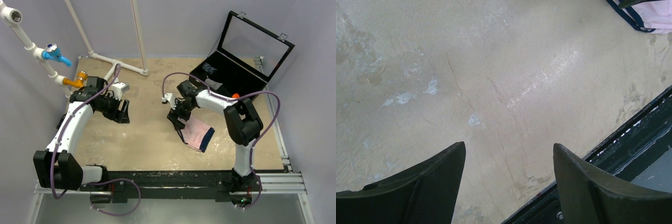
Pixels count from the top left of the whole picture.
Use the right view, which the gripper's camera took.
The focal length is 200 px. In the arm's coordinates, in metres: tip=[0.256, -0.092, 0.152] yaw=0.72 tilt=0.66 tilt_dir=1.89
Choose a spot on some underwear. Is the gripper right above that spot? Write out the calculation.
Underwear: at (662, 14)
Where the gripper would land: (483, 106)
Gap right in the picture ≈ 0.298 m
Gap up in the picture ≈ 0.142 m
Picture right, in the arm's axes = (cos(yaw), sin(yaw)) = (cos(0.72), sin(0.72)) = (0.752, 0.659)
Picture up, in the arm's axes = (-sin(yaw), cos(yaw)) = (-0.659, 0.752)
Move = gap right × picture right + gap up × picture up = 0.298 × (0.752, 0.659) + 0.142 × (-0.659, 0.752) = (0.131, 0.303) m
New position = tip + move = (0.256, -0.092) + (0.131, 0.303) = (0.387, 0.211) m
Length of the move = √(0.131² + 0.303²) = 0.330 m
Lined up (within 0.02 m)? 0.330 ≥ 0.02, so no
